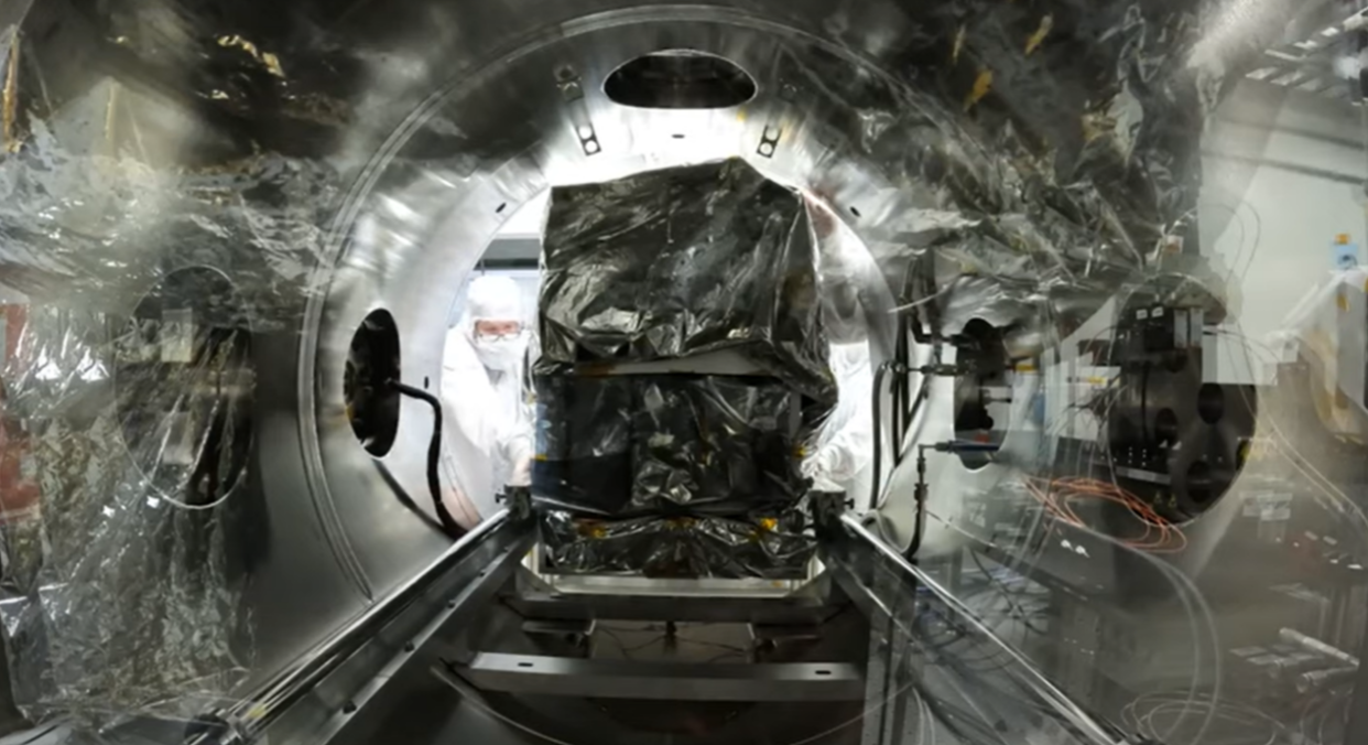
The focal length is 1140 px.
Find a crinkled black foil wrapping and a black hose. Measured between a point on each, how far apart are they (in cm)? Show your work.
Crinkled black foil wrapping: pixel (676, 422), depth ≈ 460.0 cm
Black hose: pixel (434, 457), depth ≈ 450.7 cm
Offset across the image ≈ 97.0 cm
Depth offset = 460.0 - 450.7 = 9.3 cm
Total distance = sqrt(offset across the image^2 + depth offset^2) = sqrt(97.0^2 + 9.3^2) = 97.4 cm
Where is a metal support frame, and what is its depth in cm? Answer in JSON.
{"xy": [662, 677], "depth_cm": 332.7}
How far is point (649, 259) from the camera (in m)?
4.57
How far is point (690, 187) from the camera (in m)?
4.63
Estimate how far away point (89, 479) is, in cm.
265.9
